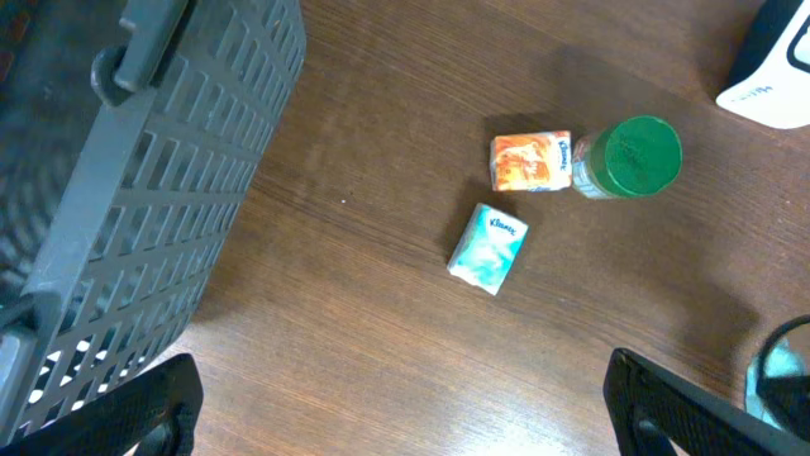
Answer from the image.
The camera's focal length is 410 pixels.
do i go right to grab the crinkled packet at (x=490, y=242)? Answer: yes
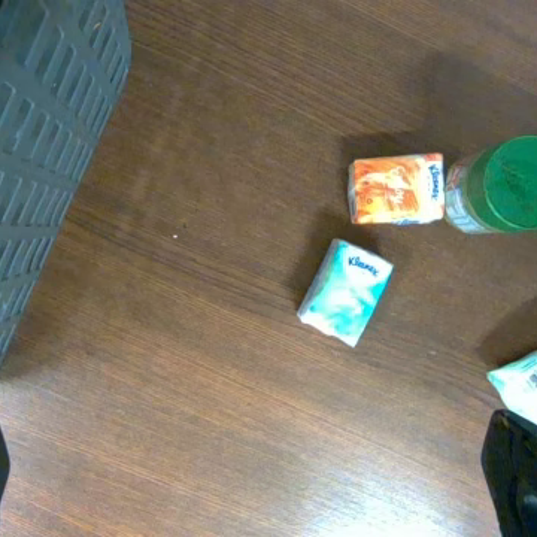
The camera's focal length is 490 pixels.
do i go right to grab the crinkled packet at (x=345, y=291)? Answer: yes
